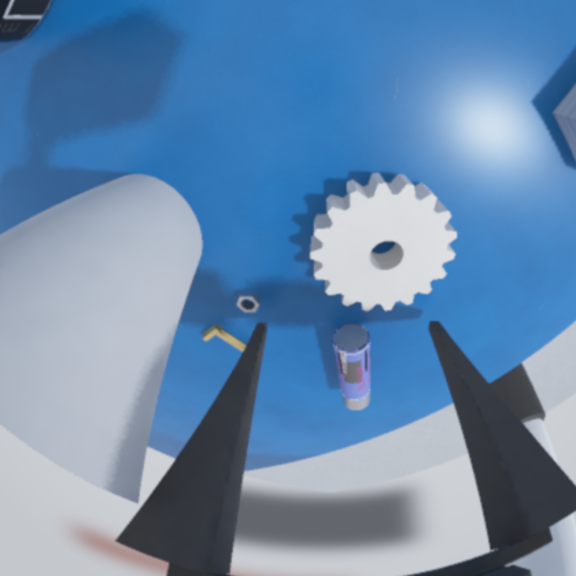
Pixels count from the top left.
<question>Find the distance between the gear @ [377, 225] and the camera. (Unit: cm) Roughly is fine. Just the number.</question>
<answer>9</answer>
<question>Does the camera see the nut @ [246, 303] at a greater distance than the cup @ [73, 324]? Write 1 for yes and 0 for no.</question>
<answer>1</answer>
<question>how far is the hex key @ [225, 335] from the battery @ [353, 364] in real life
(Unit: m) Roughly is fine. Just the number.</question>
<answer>0.07</answer>
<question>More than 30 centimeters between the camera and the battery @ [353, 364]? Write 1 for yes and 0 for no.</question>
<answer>0</answer>
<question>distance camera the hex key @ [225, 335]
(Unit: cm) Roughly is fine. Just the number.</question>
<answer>15</answer>
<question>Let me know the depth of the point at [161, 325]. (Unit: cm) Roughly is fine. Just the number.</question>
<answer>7</answer>
